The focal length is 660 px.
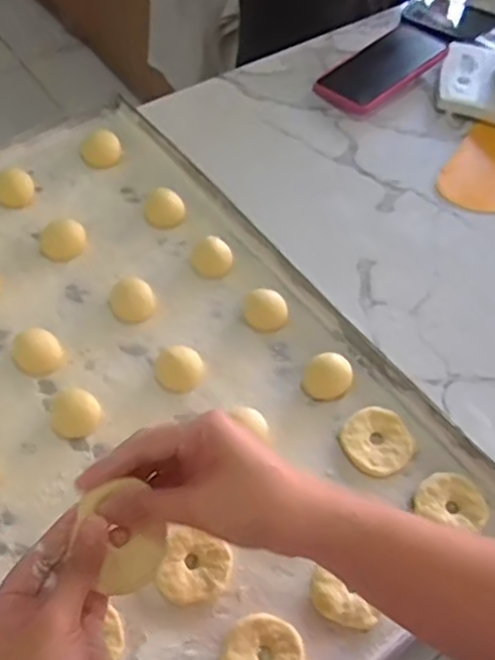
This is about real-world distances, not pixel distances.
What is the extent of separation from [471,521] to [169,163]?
0.46 m

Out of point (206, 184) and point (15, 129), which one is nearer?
point (206, 184)

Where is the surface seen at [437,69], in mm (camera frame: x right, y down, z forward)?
(231, -317, 883)

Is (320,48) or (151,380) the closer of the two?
(151,380)

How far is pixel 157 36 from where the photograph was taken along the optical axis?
5.584ft

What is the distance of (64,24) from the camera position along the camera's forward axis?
2216mm

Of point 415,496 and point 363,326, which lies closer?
point 415,496

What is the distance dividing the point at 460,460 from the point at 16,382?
388mm

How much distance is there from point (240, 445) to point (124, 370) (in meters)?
0.26

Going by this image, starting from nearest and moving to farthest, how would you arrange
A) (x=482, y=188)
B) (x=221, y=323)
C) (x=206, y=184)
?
(x=221, y=323) < (x=206, y=184) < (x=482, y=188)

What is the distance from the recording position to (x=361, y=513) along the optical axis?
34.0 cm

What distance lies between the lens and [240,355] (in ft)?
2.00

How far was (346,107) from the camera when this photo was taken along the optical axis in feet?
2.72

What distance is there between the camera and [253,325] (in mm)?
624

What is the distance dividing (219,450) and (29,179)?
450mm

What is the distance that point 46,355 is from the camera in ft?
1.85

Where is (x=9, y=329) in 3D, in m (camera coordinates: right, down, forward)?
(-0.218, 0.000, 0.592)

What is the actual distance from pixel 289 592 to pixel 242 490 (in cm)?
18.9

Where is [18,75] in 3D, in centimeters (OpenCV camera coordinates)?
(-71.8, -78.4, 209.4)

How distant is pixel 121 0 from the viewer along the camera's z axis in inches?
71.11

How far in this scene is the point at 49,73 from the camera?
210.8cm

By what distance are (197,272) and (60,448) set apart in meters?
0.22

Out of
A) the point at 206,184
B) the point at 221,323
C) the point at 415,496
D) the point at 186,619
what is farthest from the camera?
the point at 206,184
